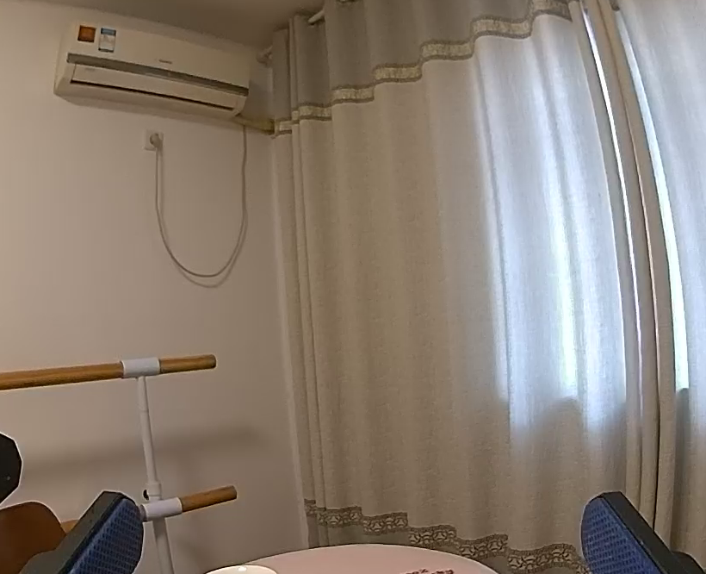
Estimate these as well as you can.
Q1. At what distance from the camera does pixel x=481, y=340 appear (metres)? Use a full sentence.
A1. The camera is separated from pixel x=481, y=340 by 1.522 m.

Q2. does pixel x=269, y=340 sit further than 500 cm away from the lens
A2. no

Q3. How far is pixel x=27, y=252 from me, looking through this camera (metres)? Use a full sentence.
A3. The z-distance from the camera to pixel x=27, y=252 is 1.579 m.

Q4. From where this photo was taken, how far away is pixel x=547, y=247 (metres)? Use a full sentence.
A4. In camera coordinates, pixel x=547, y=247 has a depth of 1.367 m.

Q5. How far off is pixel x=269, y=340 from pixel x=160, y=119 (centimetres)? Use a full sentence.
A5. The straight-line distance between pixel x=160, y=119 and pixel x=269, y=340 is 104.3 cm.

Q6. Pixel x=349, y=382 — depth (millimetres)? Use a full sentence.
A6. From where the picture was taken, pixel x=349, y=382 is about 1872 mm away.

